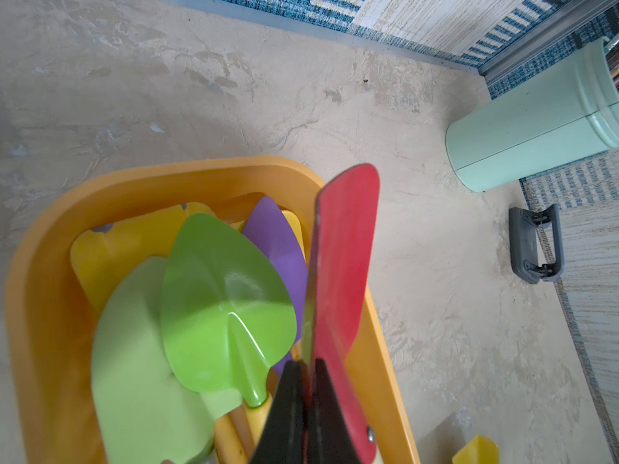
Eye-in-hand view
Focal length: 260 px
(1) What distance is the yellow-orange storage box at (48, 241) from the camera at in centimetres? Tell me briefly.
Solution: Looks like 10.2 cm.
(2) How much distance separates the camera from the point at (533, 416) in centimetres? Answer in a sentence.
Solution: The depth is 34.0 cm.
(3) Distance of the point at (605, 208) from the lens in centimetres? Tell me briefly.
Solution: About 42.3 cm.
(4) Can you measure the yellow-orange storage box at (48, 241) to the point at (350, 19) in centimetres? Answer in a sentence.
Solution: My estimate is 38.0 cm.
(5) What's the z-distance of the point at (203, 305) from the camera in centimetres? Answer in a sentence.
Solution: I'd estimate 12.9 cm.
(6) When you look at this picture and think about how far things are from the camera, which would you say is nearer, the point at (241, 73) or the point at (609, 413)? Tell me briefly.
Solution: Closer: the point at (241, 73)
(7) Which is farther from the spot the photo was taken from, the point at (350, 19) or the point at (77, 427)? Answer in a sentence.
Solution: The more distant is the point at (350, 19).
